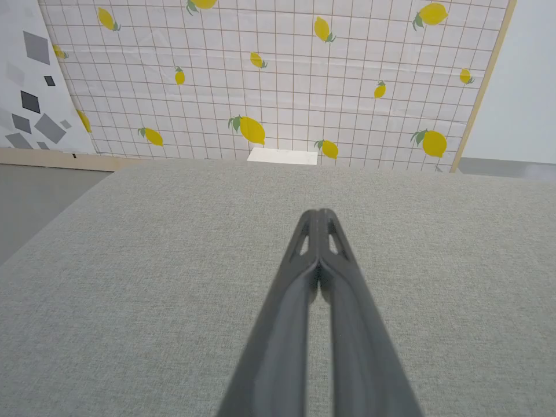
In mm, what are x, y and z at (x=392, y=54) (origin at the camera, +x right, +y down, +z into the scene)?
(315, -427, 735)

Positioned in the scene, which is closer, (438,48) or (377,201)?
(377,201)

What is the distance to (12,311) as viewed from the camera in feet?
0.813

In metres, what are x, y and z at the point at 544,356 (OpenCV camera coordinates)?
(0.196, 0.111, 0.185)

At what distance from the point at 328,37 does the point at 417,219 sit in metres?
0.639

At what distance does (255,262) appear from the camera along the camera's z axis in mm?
274

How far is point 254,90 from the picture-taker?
85.7 cm

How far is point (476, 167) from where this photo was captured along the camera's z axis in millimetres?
1059

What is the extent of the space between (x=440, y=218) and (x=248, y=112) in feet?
2.390

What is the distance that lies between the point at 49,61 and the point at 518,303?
4.088 ft

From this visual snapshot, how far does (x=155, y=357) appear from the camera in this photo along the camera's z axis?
0.683ft

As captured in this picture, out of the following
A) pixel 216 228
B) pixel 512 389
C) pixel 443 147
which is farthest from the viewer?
pixel 443 147

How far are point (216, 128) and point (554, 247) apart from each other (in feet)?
2.966

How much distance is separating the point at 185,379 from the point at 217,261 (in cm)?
10.5

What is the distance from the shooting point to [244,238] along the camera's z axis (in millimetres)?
302

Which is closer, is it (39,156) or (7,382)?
(7,382)

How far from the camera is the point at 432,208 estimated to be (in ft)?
1.083

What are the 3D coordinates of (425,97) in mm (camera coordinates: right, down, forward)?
(437, -331, 785)

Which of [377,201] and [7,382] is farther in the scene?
[377,201]

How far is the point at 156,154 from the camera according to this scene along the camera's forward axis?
1058mm

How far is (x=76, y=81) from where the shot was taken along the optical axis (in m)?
0.925

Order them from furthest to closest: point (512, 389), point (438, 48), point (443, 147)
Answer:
point (443, 147) > point (438, 48) > point (512, 389)

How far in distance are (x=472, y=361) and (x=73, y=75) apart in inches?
46.64
